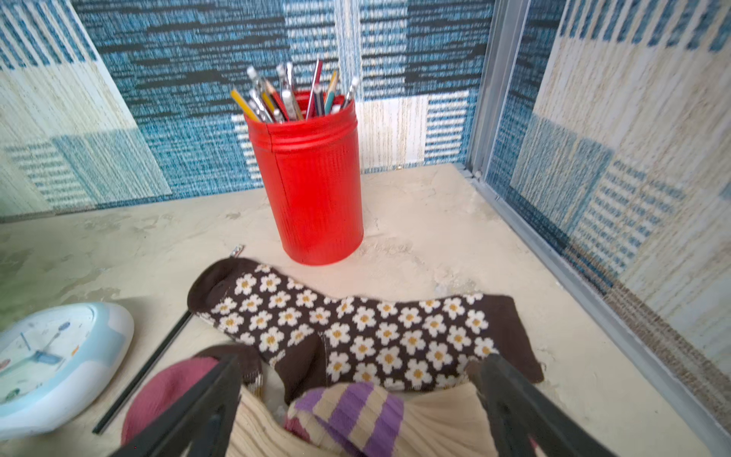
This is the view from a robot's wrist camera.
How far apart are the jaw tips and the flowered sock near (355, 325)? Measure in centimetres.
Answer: 14.6
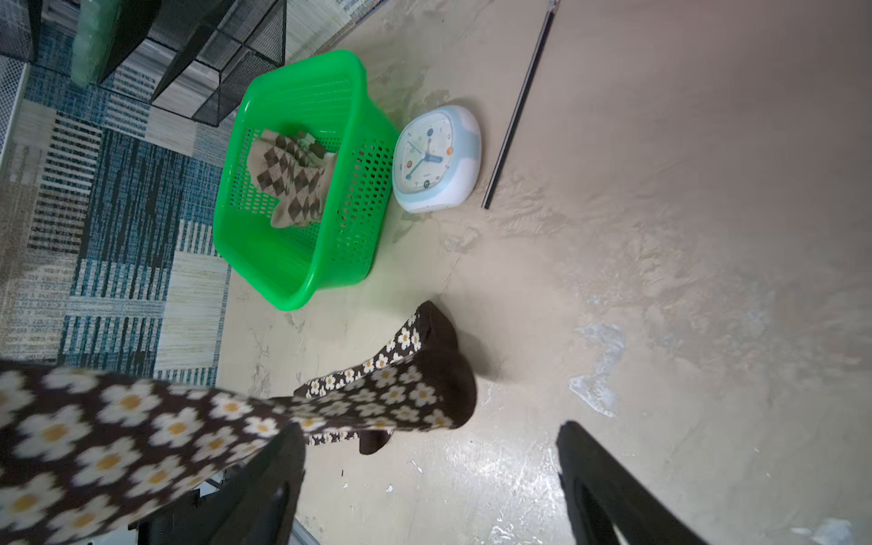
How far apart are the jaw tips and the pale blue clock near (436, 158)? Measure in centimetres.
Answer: 26.0
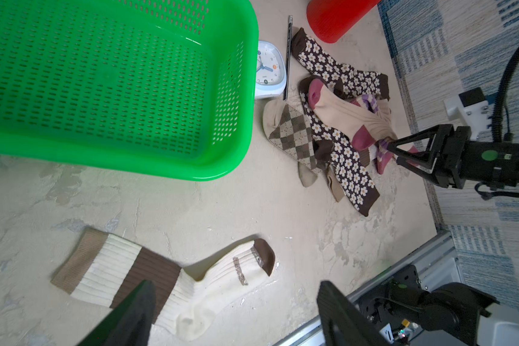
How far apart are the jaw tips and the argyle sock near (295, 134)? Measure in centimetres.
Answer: 32.6
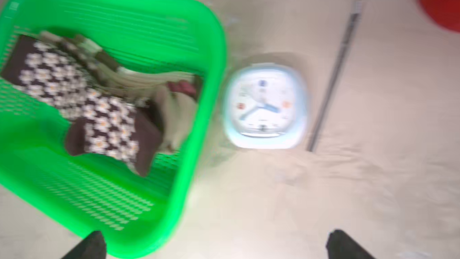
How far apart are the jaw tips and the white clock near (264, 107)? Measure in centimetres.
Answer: 20.0
